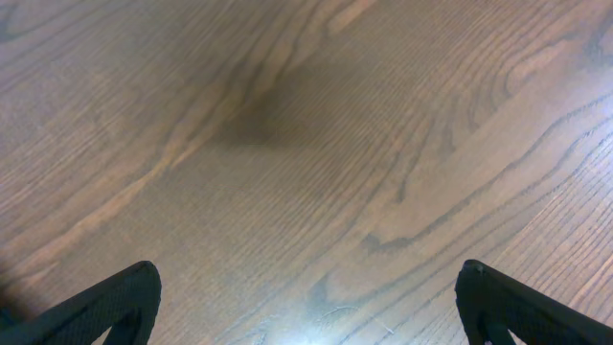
Q1. If I'm looking through this camera, how far away is the spot at pixel (494, 136) (inches)? Reply in plain English.
A1. The depth of the spot at pixel (494, 136) is 12.6 inches.

Q2. Tell me if the spot at pixel (67, 63) is beyond 7.7 inches from the camera. Return a boolean.
A2. true

Q3. The spot at pixel (228, 33) — depth (inches)? Reply in plain English.
A3. The z-distance from the camera to the spot at pixel (228, 33) is 13.9 inches.

Q4. From the camera, how far is the spot at pixel (449, 218) (inches)? Reply in plain English.
A4. In this image, the depth of the spot at pixel (449, 218) is roughly 11.9 inches.

Q5. Which of the spot at pixel (472, 285) or the spot at pixel (297, 240) is the shorter distance from the camera? Reply in plain English.
A5. Comparing the spot at pixel (472, 285) with the spot at pixel (297, 240), the nearer to the camera is the spot at pixel (472, 285).

